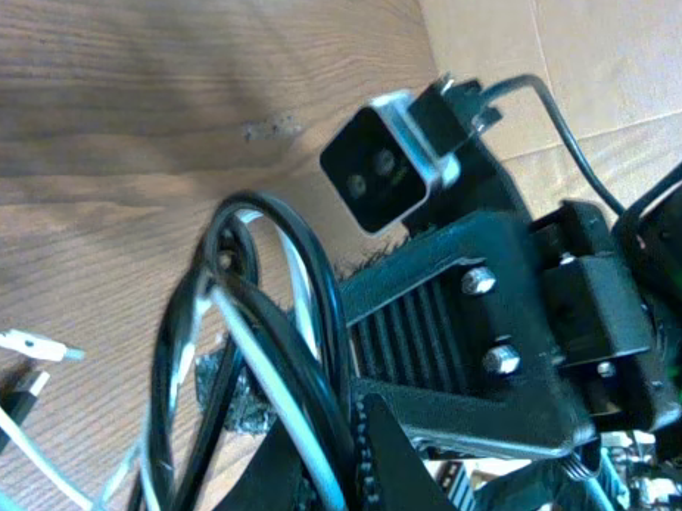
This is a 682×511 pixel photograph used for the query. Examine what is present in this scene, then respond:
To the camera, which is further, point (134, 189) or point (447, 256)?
point (134, 189)

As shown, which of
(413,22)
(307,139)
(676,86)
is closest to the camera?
(307,139)

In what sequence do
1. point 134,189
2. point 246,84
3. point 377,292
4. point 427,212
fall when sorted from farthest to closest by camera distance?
1. point 246,84
2. point 134,189
3. point 427,212
4. point 377,292

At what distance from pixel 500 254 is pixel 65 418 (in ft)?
0.744

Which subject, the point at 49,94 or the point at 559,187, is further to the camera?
the point at 559,187

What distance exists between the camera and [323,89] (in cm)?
49.9

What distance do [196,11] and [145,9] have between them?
0.050m

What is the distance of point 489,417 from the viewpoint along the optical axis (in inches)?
4.38

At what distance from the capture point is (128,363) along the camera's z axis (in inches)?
10.65

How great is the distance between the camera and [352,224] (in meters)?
0.503

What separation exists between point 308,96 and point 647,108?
0.536 meters

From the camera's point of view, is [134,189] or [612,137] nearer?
[134,189]

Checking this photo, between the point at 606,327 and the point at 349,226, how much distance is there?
1.280 ft

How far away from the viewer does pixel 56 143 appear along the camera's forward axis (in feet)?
0.838

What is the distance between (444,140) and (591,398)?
9.2 centimetres

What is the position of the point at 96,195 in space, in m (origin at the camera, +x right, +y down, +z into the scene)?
(-0.139, -0.034, 0.270)

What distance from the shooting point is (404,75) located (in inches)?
27.64

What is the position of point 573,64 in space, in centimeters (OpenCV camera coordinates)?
(35.6, -29.3, 72.8)

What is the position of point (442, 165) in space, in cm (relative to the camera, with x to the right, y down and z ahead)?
(3.5, -3.1, 16.4)

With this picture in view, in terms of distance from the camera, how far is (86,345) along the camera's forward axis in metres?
0.252

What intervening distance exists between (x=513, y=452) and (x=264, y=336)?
0.234 ft

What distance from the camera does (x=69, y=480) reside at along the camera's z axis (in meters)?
0.234

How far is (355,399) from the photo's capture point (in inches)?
3.44
